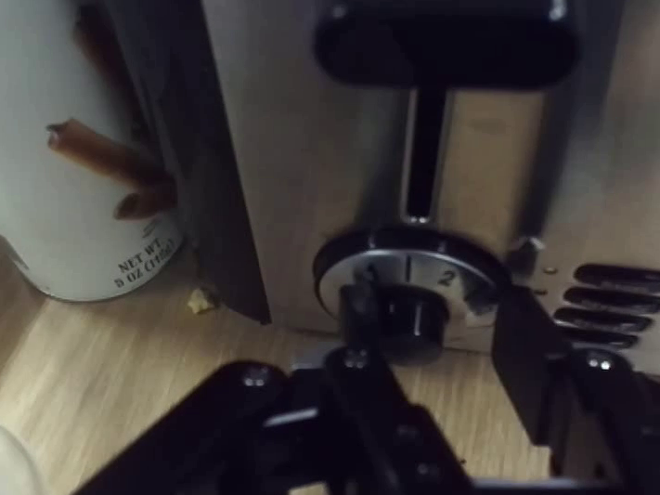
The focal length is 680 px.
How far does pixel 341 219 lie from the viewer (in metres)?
0.16

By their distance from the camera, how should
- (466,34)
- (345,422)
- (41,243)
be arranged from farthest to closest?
(41,243) > (345,422) > (466,34)

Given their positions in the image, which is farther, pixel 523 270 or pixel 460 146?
pixel 523 270

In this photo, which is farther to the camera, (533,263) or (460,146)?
(533,263)

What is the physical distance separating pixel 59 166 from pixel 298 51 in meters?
0.09

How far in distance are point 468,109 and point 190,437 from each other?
7.6 cm

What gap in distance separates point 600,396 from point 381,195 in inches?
2.44

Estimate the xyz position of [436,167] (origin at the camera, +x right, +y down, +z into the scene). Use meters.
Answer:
(0.022, -0.016, 0.141)

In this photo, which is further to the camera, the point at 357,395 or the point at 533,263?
the point at 533,263

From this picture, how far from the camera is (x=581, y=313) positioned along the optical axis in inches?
7.11

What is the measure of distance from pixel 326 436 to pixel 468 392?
0.11m

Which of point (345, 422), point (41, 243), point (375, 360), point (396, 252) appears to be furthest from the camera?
point (41, 243)

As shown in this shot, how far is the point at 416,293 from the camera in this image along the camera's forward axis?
16.9cm

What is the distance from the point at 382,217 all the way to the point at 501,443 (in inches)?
3.55

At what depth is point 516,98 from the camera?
0.12m

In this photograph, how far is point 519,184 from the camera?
0.14 metres

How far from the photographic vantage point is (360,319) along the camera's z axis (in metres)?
0.15

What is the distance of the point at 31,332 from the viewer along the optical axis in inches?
9.02

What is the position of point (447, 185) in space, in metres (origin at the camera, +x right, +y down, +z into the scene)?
(0.025, -0.013, 0.145)

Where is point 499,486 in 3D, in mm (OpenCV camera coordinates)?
(24, 34, 97)

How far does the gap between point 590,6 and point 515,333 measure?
0.07 meters

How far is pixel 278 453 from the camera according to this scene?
0.12 metres

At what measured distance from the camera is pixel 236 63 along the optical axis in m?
0.13
